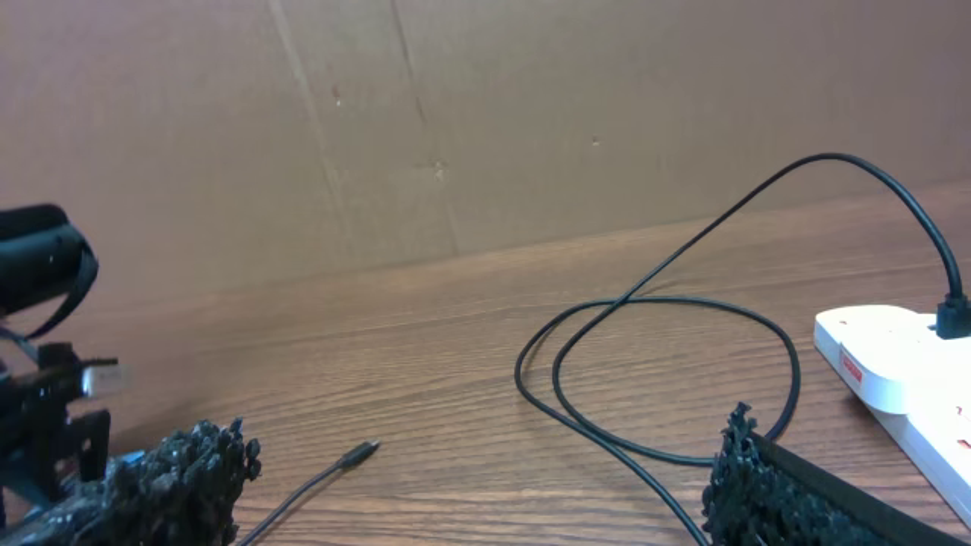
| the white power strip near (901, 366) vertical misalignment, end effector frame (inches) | down: 3.2 |
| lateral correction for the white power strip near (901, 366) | right |
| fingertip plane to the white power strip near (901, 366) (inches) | 5.6 |
